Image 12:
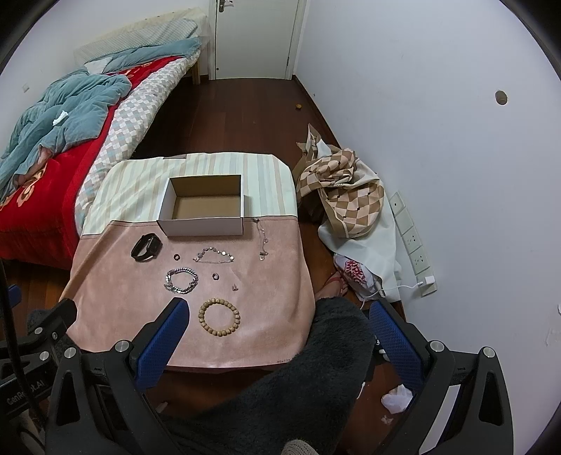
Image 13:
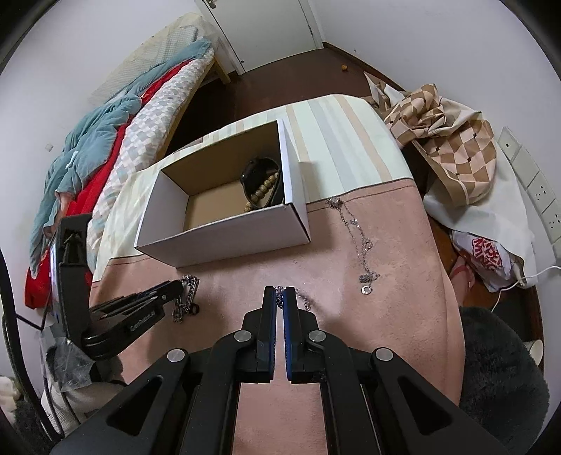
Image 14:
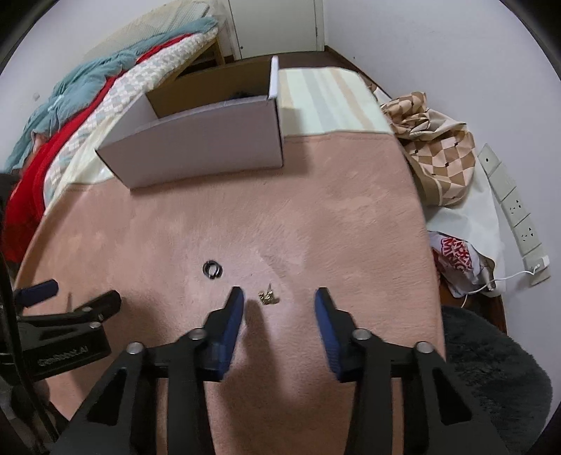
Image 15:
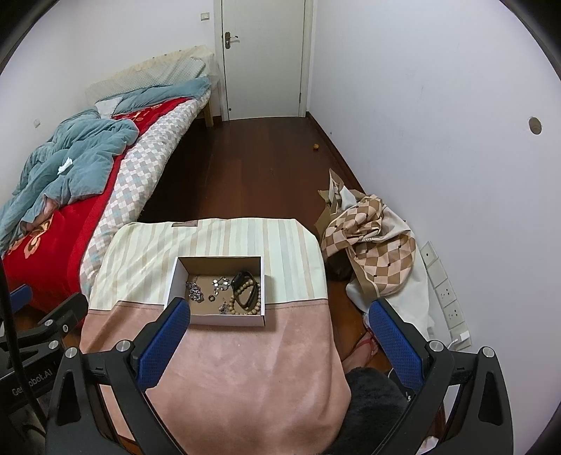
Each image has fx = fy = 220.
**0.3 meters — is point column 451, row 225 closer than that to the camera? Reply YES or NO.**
NO.

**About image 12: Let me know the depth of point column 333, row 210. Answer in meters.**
0.813 meters.

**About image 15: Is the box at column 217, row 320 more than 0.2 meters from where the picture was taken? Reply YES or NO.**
YES.

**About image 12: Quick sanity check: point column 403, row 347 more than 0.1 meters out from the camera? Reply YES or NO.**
NO.

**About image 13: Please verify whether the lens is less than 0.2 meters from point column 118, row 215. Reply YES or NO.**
NO.

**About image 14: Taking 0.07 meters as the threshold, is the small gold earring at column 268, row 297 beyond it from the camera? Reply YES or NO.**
YES.

